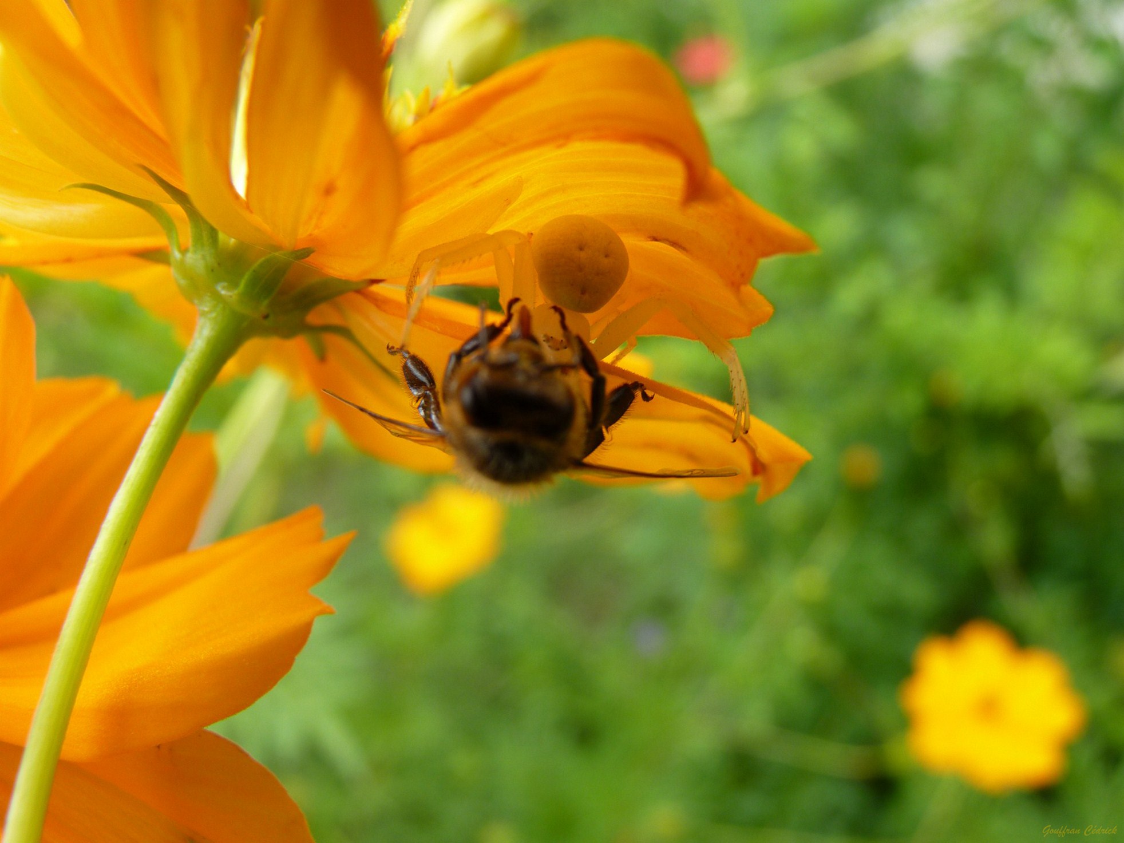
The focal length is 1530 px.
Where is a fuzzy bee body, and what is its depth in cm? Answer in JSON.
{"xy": [517, 407], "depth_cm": 8.5}
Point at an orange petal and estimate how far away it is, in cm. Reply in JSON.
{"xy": [636, 213], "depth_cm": 7.6}
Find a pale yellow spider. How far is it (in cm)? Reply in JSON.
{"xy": [576, 289], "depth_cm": 7.4}
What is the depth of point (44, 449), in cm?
8.5
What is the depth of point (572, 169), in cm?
7.3
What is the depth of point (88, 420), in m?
0.087
